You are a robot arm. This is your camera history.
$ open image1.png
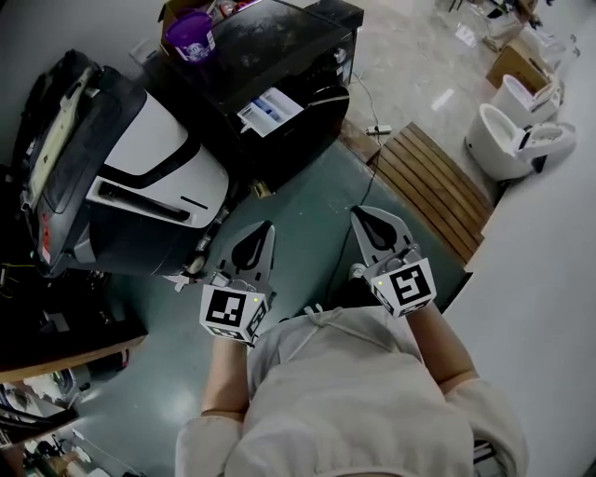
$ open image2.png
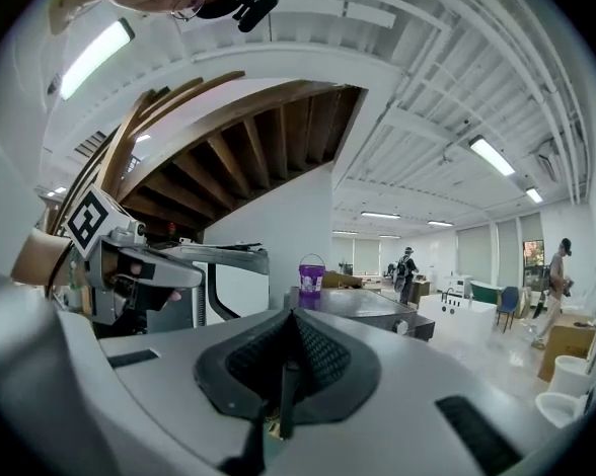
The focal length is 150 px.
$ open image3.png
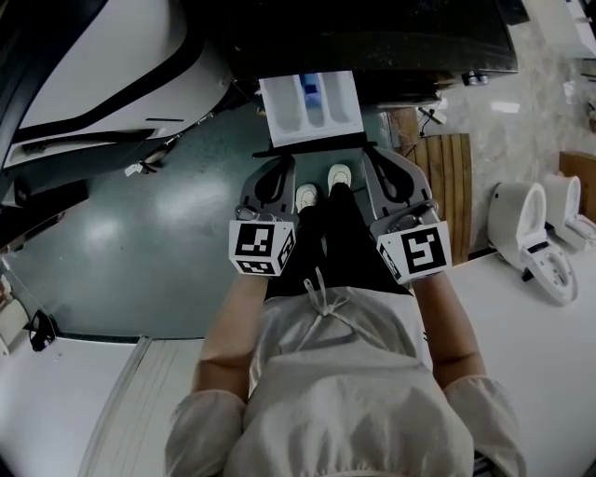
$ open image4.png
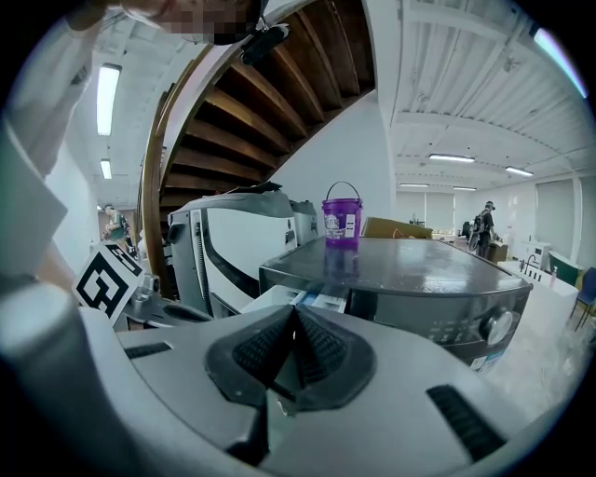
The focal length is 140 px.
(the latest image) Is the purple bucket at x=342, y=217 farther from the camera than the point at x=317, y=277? yep
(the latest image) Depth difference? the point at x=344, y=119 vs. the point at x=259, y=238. About 0.78 metres.
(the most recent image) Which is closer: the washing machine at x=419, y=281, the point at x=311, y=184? The washing machine at x=419, y=281 is closest.
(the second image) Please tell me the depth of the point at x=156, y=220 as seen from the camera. The point at x=156, y=220 sits about 1.30 metres away.
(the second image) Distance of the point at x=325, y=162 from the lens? The camera is 2.03 metres from the point at x=325, y=162.
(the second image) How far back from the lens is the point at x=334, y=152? Around 1.96 metres.
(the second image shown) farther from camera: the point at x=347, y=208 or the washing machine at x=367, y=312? The point at x=347, y=208, by depth.
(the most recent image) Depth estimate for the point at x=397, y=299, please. Roughly 0.17 metres from the viewpoint.
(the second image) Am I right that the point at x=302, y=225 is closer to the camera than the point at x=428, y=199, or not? yep
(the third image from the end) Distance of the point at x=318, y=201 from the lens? The camera is 2.10 metres from the point at x=318, y=201.
